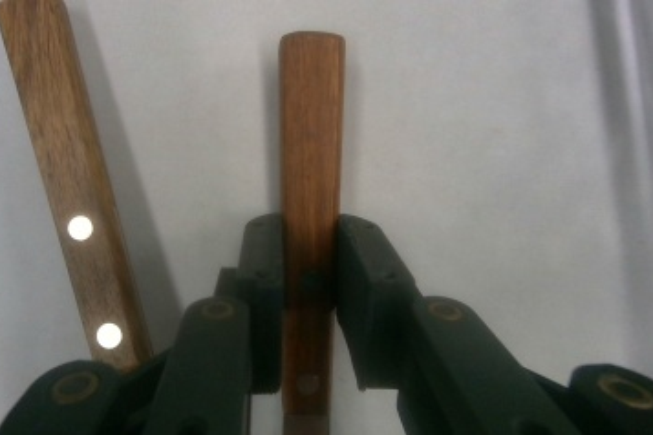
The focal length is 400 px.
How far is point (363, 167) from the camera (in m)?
0.113
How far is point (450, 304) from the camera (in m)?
0.069
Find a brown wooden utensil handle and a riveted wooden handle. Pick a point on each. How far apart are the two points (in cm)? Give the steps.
Brown wooden utensil handle: at (308, 128), depth ≈ 8.4 cm
Riveted wooden handle: at (68, 183), depth ≈ 9.6 cm
Difference across the image ≈ 5.8 cm
Depth difference = 9.6 - 8.4 = 1.2 cm
Distance = sqrt(difference across the image^2 + depth difference^2) = sqrt(5.8^2 + 1.2^2) = 5.9 cm
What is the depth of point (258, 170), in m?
0.112
